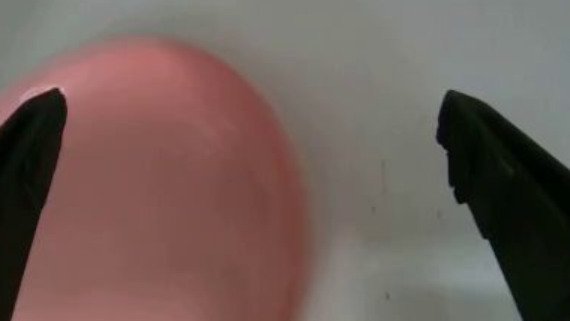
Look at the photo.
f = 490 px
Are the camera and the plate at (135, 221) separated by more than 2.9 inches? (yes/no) Yes
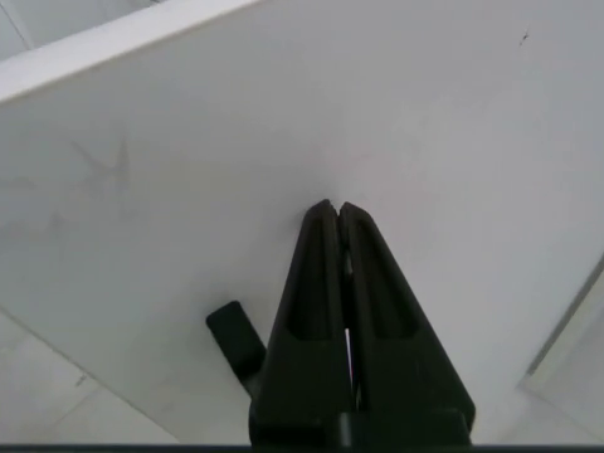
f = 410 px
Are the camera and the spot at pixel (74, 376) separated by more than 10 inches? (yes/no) Yes
